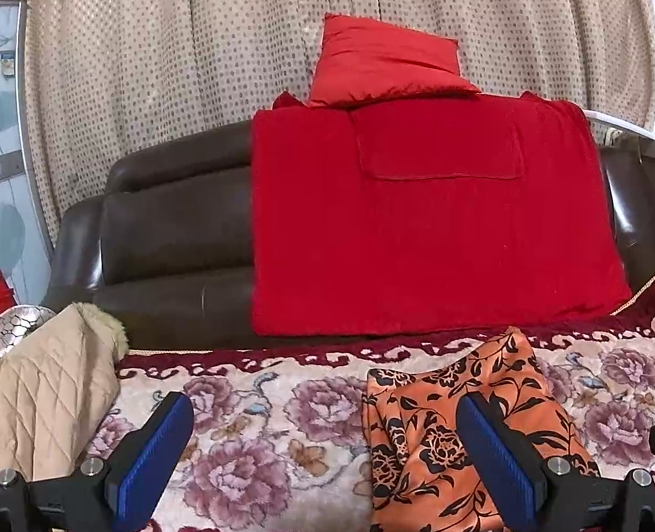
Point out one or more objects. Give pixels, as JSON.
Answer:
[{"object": "beige quilted coat", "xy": [14, 417]}]

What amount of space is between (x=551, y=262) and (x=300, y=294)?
1.771ft

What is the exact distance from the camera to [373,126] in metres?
0.735

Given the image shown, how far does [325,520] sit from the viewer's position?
0.273 metres

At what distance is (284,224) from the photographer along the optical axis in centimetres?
69.6

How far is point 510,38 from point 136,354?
140.2 cm

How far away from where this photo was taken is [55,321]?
0.500m

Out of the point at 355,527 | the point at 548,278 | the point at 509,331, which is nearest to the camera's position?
the point at 355,527

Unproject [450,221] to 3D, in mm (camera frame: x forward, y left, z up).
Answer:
(667, -252, 95)

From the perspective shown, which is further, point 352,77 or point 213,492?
point 352,77

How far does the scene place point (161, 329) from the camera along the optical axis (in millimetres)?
642

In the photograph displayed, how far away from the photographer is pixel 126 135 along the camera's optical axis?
91.4 centimetres

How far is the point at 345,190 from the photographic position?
708mm

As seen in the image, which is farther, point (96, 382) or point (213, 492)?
point (96, 382)

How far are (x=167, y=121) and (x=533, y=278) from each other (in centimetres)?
107.1

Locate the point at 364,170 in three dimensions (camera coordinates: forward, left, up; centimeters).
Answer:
(71.8, -8.0, 20.8)

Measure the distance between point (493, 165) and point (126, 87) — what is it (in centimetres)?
109.3

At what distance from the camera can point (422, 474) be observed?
258mm
